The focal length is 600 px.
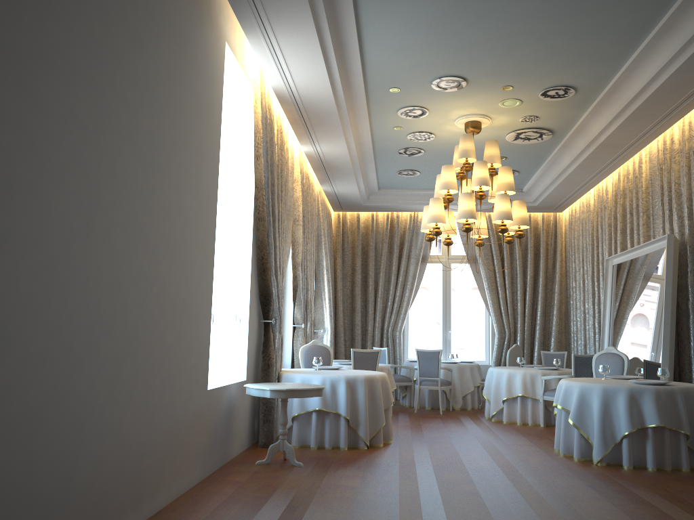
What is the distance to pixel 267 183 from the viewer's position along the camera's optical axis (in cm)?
701

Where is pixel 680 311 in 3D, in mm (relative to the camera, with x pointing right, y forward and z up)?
(4219, 7611, -657)

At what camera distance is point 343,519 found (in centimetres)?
417

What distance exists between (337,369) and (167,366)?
3.84 metres

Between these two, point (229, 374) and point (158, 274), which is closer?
point (158, 274)

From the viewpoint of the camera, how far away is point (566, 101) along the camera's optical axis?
769 cm

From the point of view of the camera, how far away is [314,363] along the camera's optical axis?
25.3 feet

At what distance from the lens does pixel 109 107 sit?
3.48 m

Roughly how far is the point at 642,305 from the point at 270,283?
5.07 m

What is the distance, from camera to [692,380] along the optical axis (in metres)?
7.25

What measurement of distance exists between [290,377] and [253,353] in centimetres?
52

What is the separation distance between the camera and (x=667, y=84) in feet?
21.3

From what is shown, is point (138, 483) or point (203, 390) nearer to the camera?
point (138, 483)

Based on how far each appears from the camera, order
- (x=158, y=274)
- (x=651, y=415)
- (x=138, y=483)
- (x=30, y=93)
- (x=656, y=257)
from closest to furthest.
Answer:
(x=30, y=93), (x=138, y=483), (x=158, y=274), (x=651, y=415), (x=656, y=257)

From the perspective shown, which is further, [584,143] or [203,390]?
[584,143]

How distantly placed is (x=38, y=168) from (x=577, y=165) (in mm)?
8503

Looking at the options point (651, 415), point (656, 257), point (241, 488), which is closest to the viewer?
point (241, 488)

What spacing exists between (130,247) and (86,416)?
1063mm

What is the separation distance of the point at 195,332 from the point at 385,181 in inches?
288

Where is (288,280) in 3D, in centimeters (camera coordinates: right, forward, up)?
(-94, 968, -33)

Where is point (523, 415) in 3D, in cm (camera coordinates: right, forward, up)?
(273, 929, -240)

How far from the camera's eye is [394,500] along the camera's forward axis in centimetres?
471

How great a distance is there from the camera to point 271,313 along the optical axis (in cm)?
725
